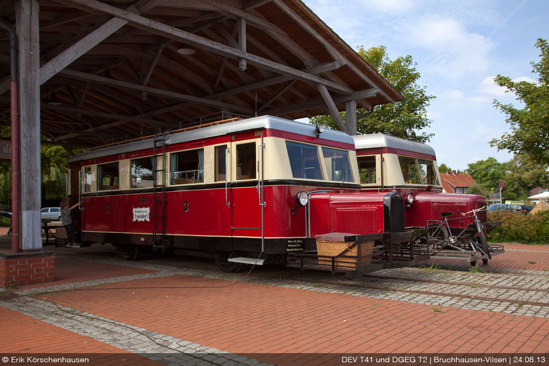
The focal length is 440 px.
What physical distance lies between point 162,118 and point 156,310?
13.3 meters

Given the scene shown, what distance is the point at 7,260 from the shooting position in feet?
25.5

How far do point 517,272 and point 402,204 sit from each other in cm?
348

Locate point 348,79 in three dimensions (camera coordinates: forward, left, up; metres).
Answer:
(14.16, -2.35, 3.29)

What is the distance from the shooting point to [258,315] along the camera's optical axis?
5906 millimetres

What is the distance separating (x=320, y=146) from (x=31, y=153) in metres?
5.38

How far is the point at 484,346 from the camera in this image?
448cm

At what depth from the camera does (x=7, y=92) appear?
12.9 m

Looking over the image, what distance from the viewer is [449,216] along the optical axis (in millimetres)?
9641

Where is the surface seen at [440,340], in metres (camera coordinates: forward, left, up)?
(4.70, -1.75, -1.67)

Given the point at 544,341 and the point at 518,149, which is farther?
the point at 518,149

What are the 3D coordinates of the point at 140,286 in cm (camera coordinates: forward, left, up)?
(798, 241, -187)

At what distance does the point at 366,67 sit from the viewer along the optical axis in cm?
1348

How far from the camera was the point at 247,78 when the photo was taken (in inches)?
586

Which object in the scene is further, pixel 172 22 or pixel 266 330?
pixel 172 22

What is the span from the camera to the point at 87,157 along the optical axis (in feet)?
41.7

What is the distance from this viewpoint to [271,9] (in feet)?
37.2

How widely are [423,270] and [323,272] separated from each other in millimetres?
2171

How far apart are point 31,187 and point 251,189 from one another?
3.95 metres

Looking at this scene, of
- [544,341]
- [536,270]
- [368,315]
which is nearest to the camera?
[544,341]

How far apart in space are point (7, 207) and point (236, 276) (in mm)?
36037

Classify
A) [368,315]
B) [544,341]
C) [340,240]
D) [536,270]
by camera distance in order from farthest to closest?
[536,270] > [340,240] > [368,315] > [544,341]
